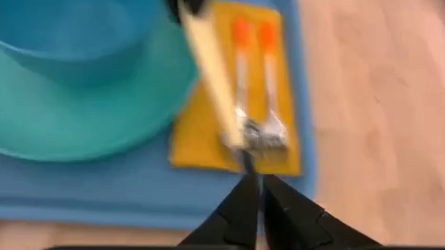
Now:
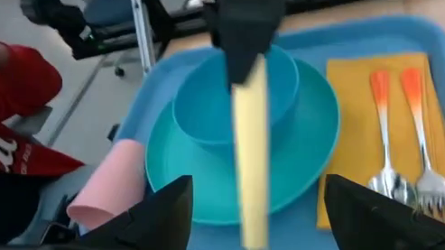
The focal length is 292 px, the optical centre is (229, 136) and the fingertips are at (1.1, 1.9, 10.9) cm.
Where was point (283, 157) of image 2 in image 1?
[133, 88]
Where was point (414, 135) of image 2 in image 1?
[264, 83]
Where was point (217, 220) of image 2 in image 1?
[32, 154]
